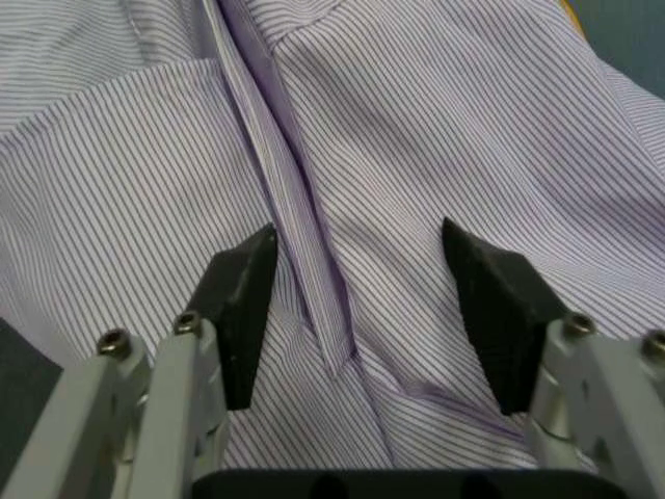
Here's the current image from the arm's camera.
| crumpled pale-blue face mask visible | false |
| ungrasped shirt position in the image | x=468, y=126 |
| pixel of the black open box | black open box not visible |
